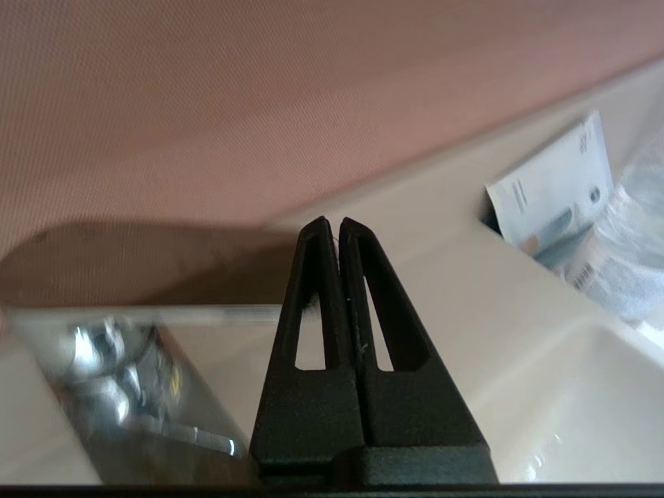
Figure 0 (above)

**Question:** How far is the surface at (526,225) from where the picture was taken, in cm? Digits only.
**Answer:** 38.6

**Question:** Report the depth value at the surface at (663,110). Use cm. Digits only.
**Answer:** 50.6

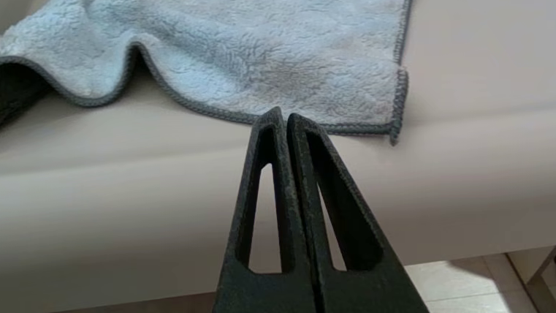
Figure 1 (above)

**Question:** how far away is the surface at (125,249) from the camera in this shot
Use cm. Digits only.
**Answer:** 20.5

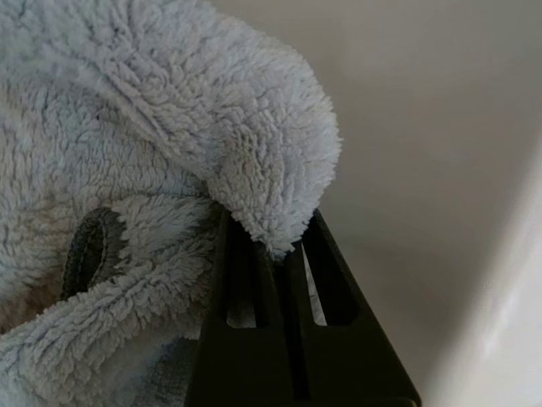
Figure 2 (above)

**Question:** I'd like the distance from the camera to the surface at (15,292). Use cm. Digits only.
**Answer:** 12.8

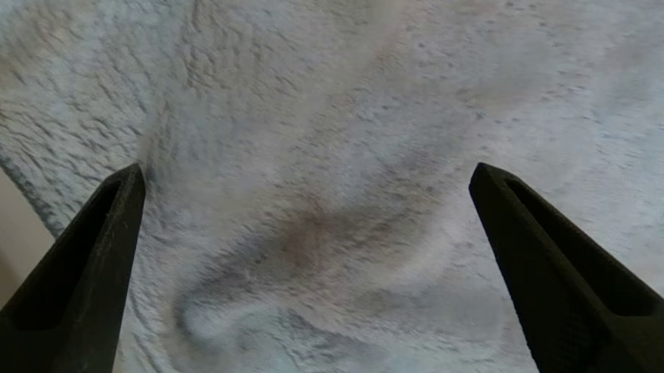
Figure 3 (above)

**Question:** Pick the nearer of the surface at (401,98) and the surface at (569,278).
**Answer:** surface at (569,278)

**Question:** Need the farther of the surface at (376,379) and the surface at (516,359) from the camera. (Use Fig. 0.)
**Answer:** surface at (516,359)

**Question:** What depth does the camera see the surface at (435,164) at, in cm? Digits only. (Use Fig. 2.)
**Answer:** 14.9

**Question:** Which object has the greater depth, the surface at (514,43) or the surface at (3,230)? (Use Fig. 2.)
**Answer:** surface at (514,43)

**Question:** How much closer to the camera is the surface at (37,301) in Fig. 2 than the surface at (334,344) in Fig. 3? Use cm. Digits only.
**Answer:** 3.2

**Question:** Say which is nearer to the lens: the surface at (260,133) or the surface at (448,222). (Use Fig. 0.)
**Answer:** surface at (260,133)

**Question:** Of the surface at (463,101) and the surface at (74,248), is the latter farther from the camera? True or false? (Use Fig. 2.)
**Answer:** false

